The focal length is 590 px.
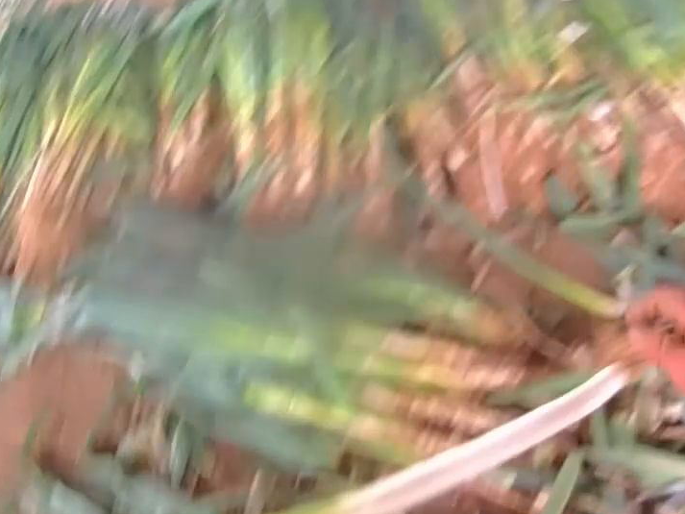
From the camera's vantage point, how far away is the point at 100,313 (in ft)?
3.682

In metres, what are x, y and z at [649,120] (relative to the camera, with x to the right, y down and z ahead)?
(0.666, -0.323, 1.159)

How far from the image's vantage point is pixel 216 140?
4.146 feet

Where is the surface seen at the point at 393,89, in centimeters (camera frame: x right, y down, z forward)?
(11.2, -39.0, 132.3)

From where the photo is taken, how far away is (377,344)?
913 mm

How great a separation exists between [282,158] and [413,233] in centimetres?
30.2

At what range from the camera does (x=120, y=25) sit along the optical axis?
1.523 metres

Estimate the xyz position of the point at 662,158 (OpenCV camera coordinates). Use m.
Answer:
(0.691, -0.236, 1.147)

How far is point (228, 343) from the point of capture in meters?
0.940

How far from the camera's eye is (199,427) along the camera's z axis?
0.935 metres

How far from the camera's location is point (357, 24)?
56.28 inches

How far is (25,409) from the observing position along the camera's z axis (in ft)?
3.428

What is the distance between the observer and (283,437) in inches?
35.09
